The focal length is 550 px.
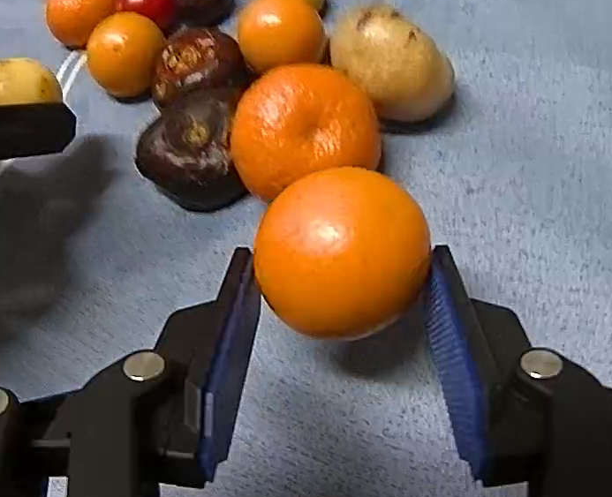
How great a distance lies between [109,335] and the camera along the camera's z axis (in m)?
0.173

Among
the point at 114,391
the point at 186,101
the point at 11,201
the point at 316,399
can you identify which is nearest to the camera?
the point at 114,391

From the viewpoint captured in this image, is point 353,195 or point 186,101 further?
point 186,101

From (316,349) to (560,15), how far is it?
0.522 feet

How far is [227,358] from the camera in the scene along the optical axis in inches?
3.50

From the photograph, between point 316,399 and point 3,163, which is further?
point 3,163

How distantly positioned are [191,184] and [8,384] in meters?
0.101

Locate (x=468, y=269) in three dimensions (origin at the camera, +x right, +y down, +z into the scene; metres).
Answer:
(0.046, 0.007, 0.153)

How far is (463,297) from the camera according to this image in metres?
0.099

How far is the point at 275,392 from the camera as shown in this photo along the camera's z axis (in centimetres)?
15.1

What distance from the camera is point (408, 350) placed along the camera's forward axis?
0.147 metres

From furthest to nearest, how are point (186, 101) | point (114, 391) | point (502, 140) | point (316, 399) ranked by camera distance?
point (186, 101) → point (502, 140) → point (316, 399) → point (114, 391)

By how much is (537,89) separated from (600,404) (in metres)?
0.140

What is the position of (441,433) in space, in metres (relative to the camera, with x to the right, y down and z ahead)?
(0.034, 0.050, 0.133)

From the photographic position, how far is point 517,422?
72 mm

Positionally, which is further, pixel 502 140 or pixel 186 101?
pixel 186 101

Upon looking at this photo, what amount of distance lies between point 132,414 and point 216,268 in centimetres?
10.6

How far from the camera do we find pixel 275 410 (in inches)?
5.83

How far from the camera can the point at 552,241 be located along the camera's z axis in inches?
5.82

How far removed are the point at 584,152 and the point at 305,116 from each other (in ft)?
0.301

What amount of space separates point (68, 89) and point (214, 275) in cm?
14.9

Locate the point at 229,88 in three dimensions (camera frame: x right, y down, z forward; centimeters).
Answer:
(-2.9, -5.7, 19.1)

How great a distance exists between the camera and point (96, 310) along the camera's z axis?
0.590 feet
